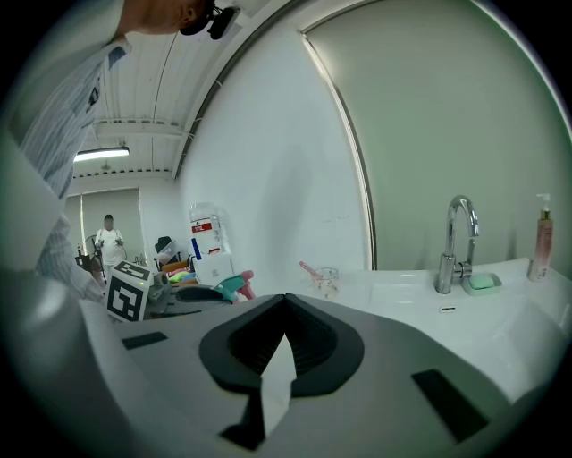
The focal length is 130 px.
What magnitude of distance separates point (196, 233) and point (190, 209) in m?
0.21

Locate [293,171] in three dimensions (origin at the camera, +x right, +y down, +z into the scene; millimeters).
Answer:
(35, -254, 580)

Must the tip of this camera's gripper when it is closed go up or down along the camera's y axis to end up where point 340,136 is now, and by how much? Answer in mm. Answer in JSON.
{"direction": "up", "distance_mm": 387}

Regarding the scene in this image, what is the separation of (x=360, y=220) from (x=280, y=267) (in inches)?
18.68

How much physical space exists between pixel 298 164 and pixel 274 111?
0.37 m

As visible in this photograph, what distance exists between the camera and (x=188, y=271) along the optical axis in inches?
72.72

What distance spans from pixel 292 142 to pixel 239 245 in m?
0.79

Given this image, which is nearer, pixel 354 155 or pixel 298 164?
pixel 354 155

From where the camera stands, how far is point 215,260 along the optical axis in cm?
102.7

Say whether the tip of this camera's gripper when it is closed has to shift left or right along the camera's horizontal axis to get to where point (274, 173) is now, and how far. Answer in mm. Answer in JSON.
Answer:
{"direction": "left", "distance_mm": 48}

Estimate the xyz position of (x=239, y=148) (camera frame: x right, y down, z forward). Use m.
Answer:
(-0.331, -0.566, 0.849)

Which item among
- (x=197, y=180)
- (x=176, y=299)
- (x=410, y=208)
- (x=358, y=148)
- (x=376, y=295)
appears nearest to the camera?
(x=176, y=299)

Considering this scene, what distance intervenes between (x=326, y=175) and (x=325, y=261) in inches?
13.46

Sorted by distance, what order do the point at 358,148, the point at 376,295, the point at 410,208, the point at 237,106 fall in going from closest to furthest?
1. the point at 376,295
2. the point at 410,208
3. the point at 358,148
4. the point at 237,106

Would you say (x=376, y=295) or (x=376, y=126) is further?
(x=376, y=126)

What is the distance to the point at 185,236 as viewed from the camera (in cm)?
294.3

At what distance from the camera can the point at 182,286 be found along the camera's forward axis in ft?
0.68

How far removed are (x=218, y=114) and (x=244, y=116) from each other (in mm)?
611

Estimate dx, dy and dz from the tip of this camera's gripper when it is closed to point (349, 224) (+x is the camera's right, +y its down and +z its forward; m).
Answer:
(0.232, -0.063, 0.348)

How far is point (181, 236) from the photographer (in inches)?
119.82

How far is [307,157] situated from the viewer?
52.6 cm

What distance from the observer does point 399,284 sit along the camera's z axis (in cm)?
34.1

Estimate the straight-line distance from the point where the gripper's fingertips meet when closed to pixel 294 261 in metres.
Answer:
0.56

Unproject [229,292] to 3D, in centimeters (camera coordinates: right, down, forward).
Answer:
(-9.6, 11.1, 20.7)

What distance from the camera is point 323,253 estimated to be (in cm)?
53.7

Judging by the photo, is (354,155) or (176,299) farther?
(354,155)

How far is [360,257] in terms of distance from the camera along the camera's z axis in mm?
437
